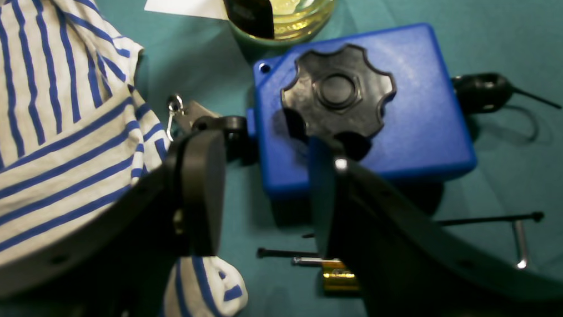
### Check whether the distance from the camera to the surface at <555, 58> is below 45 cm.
Yes.

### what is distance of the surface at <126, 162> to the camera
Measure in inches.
8.2 in or so.

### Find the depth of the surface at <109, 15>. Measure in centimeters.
23.3 cm, roughly.

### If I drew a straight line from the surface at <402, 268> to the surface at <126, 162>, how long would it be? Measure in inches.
Somewhere around 7.7 in.

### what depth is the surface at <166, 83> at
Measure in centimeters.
The surface at <166, 83> sits about 22.3 cm away.

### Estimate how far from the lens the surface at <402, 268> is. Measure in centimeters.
Looks like 6.7 cm.

